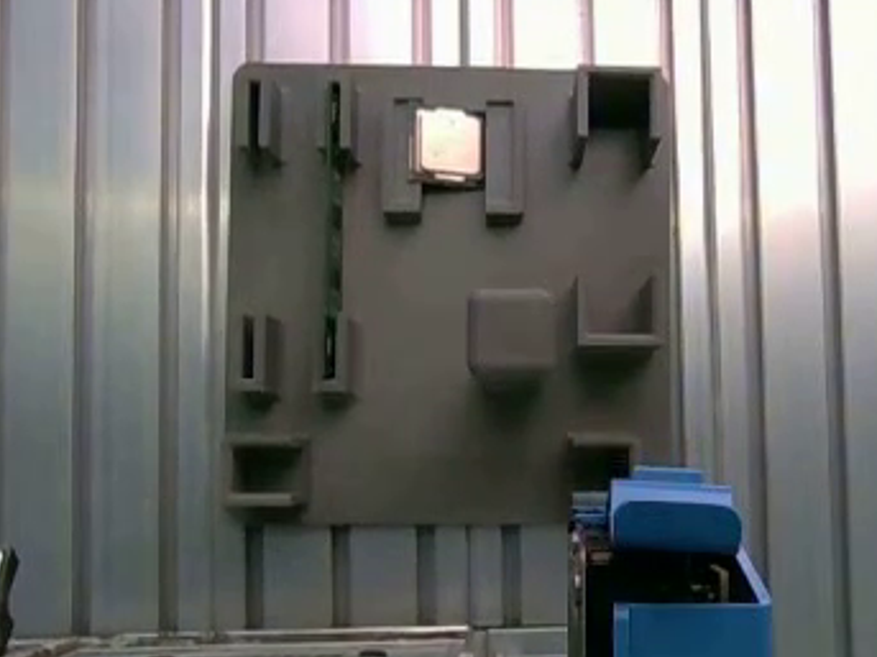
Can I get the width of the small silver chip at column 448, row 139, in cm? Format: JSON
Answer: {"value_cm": 3.2}
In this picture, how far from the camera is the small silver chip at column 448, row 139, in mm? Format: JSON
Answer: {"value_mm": 469}
